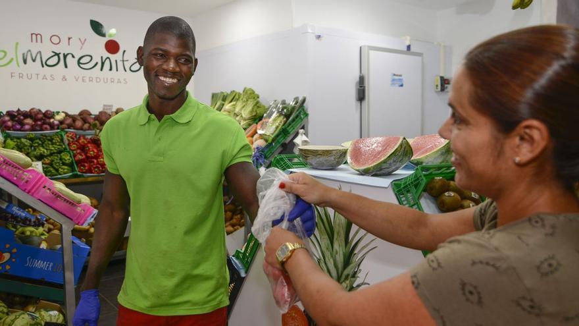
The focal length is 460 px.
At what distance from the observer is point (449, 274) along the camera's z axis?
2.79ft

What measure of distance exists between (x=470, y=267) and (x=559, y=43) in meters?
0.44

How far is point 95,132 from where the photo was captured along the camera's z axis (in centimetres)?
552

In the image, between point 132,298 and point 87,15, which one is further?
point 87,15

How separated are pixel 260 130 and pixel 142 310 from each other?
3.09m

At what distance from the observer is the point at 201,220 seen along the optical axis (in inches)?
69.5

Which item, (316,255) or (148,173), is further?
(316,255)

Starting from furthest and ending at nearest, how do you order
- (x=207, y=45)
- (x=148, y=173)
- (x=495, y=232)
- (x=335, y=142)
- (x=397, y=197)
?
1. (x=207, y=45)
2. (x=335, y=142)
3. (x=397, y=197)
4. (x=148, y=173)
5. (x=495, y=232)

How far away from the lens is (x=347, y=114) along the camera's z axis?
5359mm

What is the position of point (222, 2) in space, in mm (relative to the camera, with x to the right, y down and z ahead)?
(-904, -2151, 6184)

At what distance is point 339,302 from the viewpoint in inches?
39.1

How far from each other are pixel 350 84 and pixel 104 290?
3394 mm

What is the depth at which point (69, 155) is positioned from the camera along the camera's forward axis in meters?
4.98

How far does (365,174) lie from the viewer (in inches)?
94.9

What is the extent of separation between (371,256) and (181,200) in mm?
997

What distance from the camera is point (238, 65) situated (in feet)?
19.7

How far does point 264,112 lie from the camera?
17.4ft

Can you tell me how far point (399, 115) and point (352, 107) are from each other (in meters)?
0.81

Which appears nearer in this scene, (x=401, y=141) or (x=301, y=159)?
(x=401, y=141)

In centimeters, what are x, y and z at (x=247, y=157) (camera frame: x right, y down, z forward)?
(-17, -2, 182)

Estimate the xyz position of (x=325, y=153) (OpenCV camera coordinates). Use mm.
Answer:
(200, -55, 2570)

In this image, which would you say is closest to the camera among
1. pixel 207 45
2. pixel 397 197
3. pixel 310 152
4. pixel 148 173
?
pixel 148 173

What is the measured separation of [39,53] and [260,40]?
2819 millimetres
